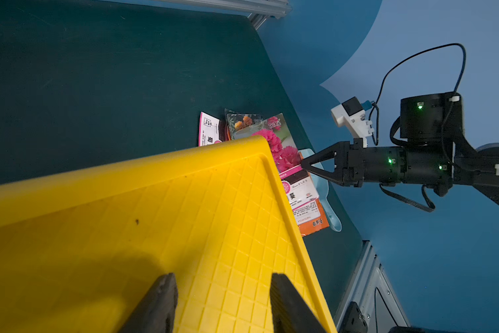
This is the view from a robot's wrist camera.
1. Does the end effector need a leftward or rightward shift to align with the drawer box @ column 116, row 229?
left
2. What's the along-axis gap between the gripper tips and the drawer box @ column 116, row 229 (m)?
around 0.006 meters
